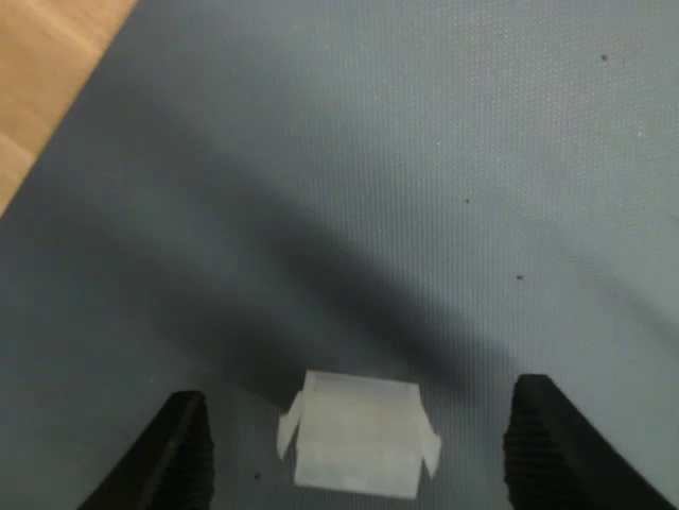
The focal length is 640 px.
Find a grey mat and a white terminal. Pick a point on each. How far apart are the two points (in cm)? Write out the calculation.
Grey mat: pixel (424, 159), depth ≈ 13.0 cm
White terminal: pixel (357, 446), depth ≈ 12.2 cm
Difference in the image plane ≈ 5.7 cm
Depth difference = 13.0 − 12.2 = 0.8 cm
Straight-line distance = √(difference in the image plane² + depth difference²) = √(5.7² + 0.8²) = 5.8 cm
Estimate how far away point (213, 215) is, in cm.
13.7
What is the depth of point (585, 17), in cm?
12.1
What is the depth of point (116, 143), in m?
0.135
